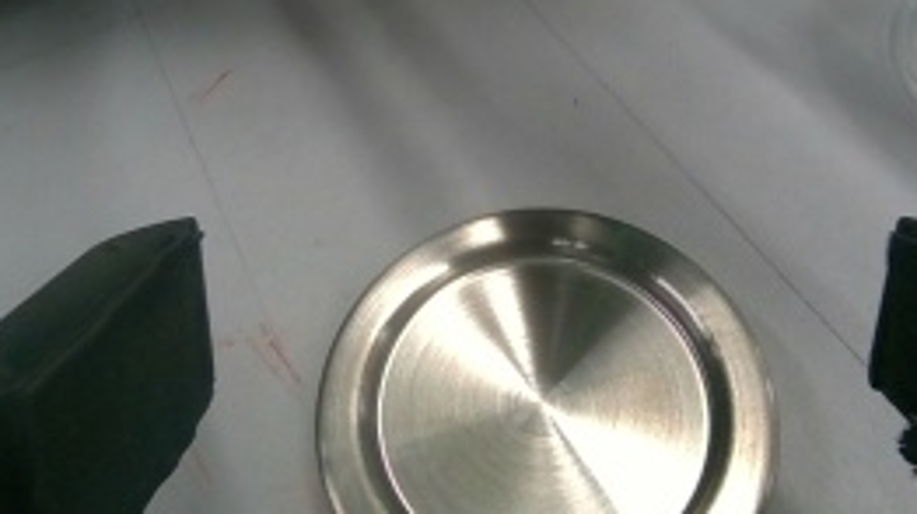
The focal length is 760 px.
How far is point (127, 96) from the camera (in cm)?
19.3
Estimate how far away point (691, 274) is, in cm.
12.9
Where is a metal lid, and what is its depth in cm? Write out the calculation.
Pixel: (547, 442)
Edges: (320, 419), (771, 419)
Apparent span = 771 - 320 = 451 px
True span ≈ 7.0 cm
Depth = focal length * true span / apparent span = 760 * 7.0 / 451 = 11.8 cm
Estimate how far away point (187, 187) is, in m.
0.174
